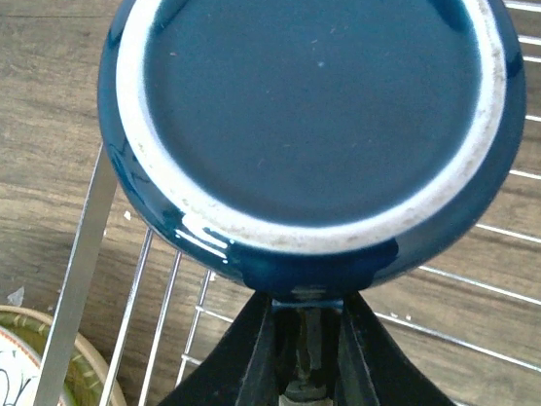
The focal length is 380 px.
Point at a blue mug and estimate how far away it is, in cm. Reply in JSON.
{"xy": [313, 99], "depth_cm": 7.0}
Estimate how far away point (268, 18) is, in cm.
7.4
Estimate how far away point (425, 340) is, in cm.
22.0
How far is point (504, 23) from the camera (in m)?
0.071
